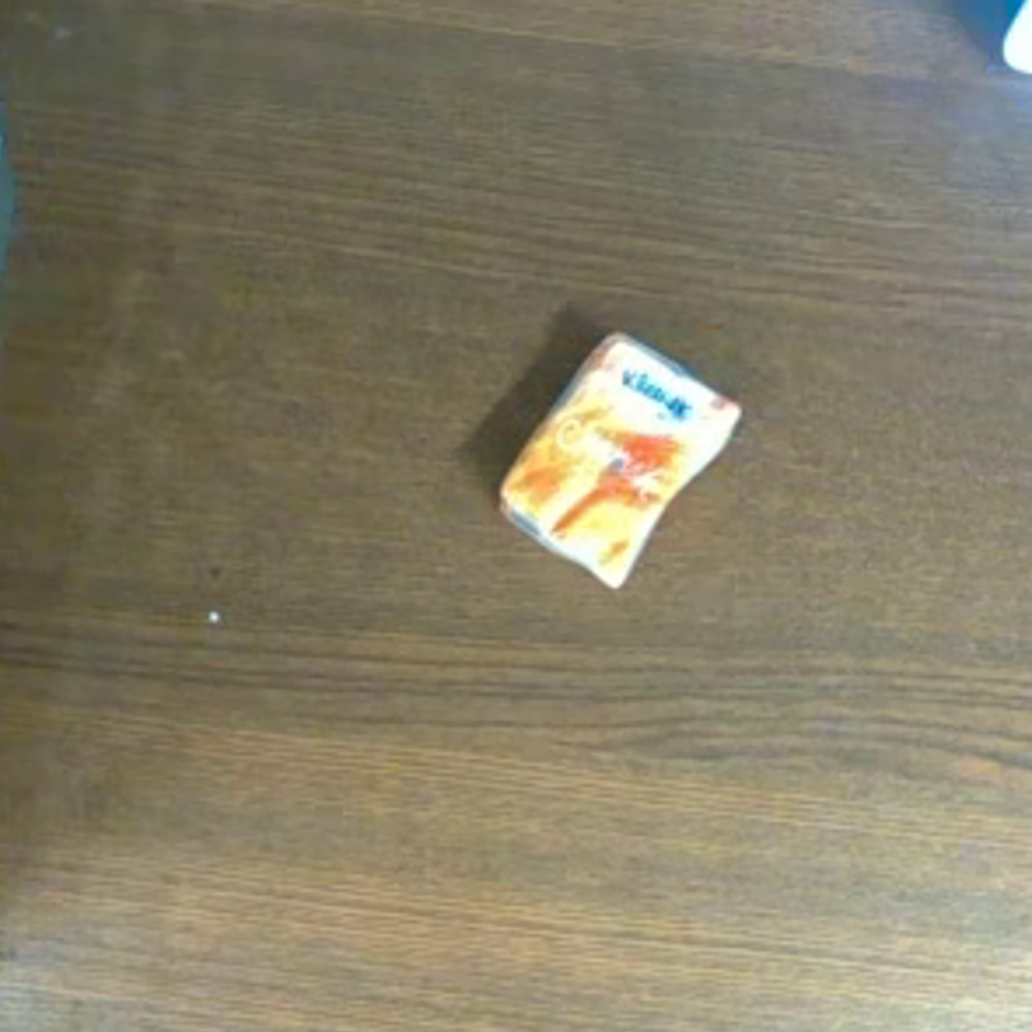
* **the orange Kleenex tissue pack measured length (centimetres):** 7.9
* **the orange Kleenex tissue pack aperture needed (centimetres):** 5.0
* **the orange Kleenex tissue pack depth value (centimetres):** 39.9
